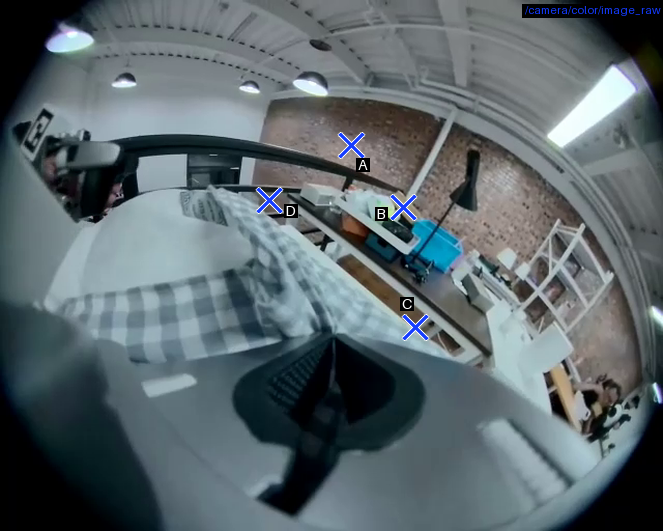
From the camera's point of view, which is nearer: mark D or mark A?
mark A

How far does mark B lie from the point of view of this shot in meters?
0.90 m

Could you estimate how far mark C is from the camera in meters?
1.31 m

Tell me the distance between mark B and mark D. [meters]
5.20 m

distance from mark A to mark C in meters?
3.32 m

